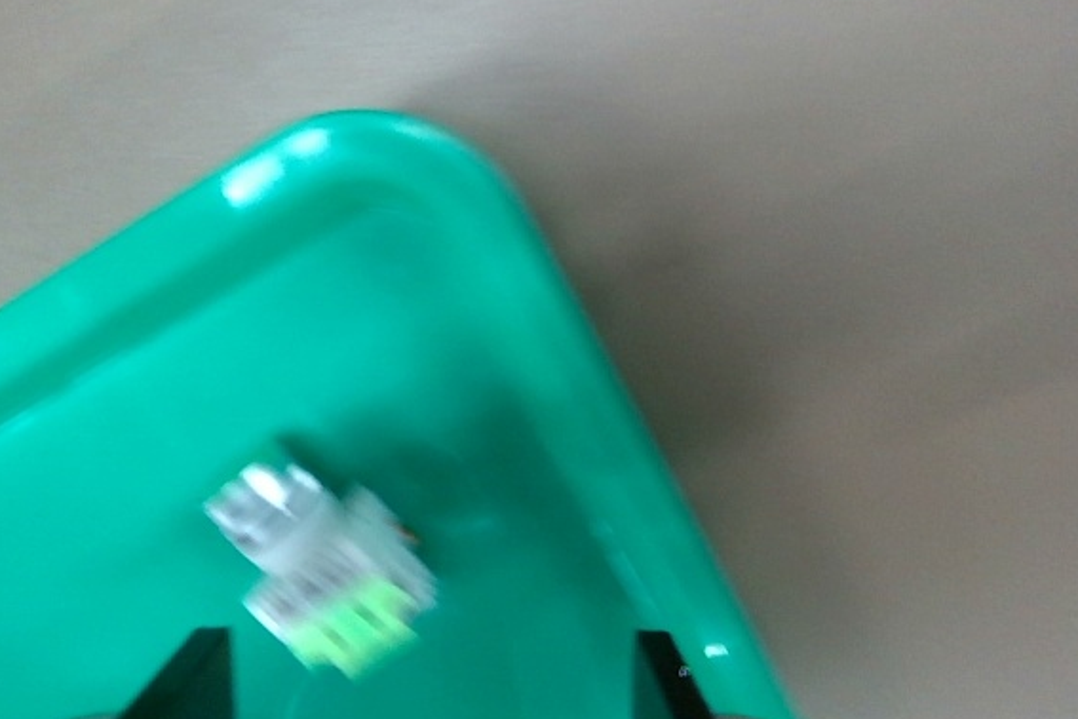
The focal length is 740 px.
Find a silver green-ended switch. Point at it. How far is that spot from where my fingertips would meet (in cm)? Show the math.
Where the fingertips would meet: at (435, 652), depth ≈ 16.4 cm
Silver green-ended switch: at (324, 563), depth ≈ 19.6 cm
Ahead = object depth − fingertip depth = 19.6 − 16.4 = 3.2 cm
Right of the fingertips ≈ -3.1 cm
Down from the fingertips ≈ -1.2 cm
Distance = √(ahead² + right² + down²) = √(3.2² + (-3.1)² + (-1.2)²) = 4.6 cm
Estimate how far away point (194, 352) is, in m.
0.204
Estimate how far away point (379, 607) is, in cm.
19.8
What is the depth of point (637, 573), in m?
0.222
